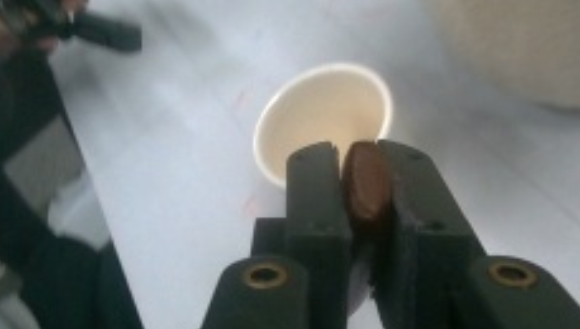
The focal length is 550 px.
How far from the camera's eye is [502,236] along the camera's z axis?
0.24m

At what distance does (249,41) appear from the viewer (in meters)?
0.39

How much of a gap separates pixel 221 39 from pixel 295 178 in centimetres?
32.6

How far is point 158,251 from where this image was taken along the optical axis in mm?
331

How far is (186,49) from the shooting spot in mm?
418

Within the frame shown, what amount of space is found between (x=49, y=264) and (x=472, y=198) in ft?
1.13

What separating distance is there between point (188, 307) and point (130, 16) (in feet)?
0.92

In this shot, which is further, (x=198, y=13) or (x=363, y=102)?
(x=198, y=13)

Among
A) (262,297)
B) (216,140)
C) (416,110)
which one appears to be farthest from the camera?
(216,140)

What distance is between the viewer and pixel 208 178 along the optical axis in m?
0.34

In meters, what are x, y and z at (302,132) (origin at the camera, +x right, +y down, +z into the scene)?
(0.006, -0.015, 0.261)

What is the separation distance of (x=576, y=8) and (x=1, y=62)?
1.312 feet

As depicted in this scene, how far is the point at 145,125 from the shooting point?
1.294ft

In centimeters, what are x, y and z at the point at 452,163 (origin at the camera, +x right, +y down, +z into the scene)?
(8.0, -0.1, 27.0)

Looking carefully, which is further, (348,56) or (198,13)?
(198,13)

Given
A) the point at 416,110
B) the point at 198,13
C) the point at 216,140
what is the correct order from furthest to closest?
1. the point at 198,13
2. the point at 216,140
3. the point at 416,110

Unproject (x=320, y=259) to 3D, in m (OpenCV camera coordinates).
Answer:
(0.004, 0.014, 0.079)

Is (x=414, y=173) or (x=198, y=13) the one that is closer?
(x=414, y=173)

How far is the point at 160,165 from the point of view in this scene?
36.6 cm

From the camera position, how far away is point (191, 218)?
0.33m

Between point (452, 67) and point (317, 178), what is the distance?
225mm

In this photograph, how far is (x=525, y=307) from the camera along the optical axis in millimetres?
64

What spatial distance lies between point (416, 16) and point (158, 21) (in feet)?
0.73
